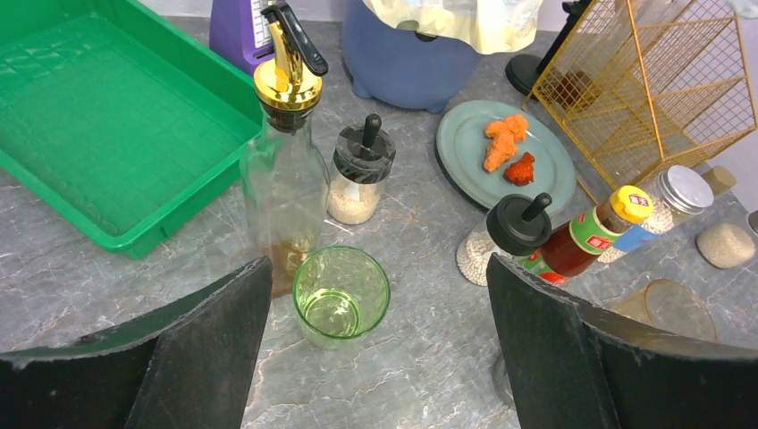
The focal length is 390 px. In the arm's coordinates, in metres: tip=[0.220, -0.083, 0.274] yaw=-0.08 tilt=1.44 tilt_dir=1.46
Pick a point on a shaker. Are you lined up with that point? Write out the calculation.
Shaker: at (364, 151)
Spot straight below the gripper: (322, 381)
Offset right in the picture ≈ 0.016 m
Offset up in the picture ≈ 0.196 m
Picture right, in the arm's axes = (cos(yaw), sin(yaw)) = (cos(-0.08), sin(-0.08)) = (0.997, -0.080)
Picture up, in the arm's axes = (-sin(yaw), cos(yaw)) = (0.080, 0.997)
Move = offset right * picture right + offset up * picture up = 0.016 * (0.997, -0.080) + 0.196 * (0.080, 0.997) = (0.032, 0.194) m
Target = tip + move = (0.220, -0.083) + (0.032, 0.194) = (0.252, 0.111) m
Length of the move = sqrt(0.032^2 + 0.194^2) = 0.197 m
Lined up (within 0.02 m)? 0.197 >= 0.02, so no
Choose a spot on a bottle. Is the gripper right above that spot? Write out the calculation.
Bottle: at (285, 176)
Spot straight below the gripper: (322, 381)
Offset right in the picture ≈ -0.046 m
Offset up in the picture ≈ 0.088 m
Picture right, in the arm's axes = (cos(yaw), sin(yaw)) = (cos(-0.08), sin(-0.08)) = (0.997, -0.080)
Picture up, in the arm's axes = (-sin(yaw), cos(yaw)) = (0.080, 0.997)
Move = offset right * picture right + offset up * picture up = -0.046 * (0.997, -0.080) + 0.088 * (0.080, 0.997) = (-0.039, 0.091) m
Target = tip + move = (0.220, -0.083) + (-0.039, 0.091) = (0.181, 0.008) m
Length of the move = sqrt((-0.039)^2 + 0.091^2) = 0.099 m
Lined up (within 0.02 m)? 0.099 >= 0.02, so no
